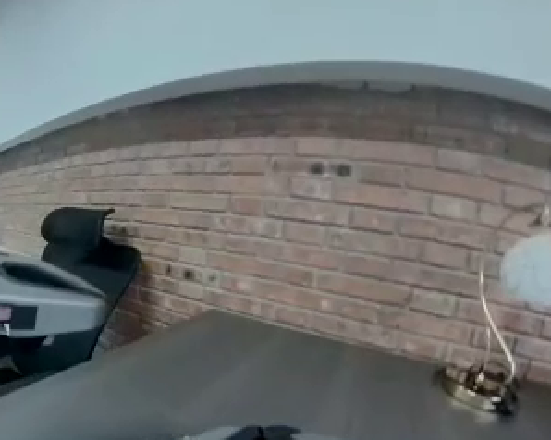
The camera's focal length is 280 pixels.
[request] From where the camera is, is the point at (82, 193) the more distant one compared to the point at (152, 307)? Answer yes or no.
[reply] yes
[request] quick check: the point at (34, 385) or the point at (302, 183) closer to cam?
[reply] the point at (34, 385)
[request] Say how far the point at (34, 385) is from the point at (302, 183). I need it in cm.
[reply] roughly 76.1 cm
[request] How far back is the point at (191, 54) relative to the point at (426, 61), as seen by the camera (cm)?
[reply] roughly 23.1 cm
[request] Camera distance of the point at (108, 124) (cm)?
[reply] roughly 112.4 cm
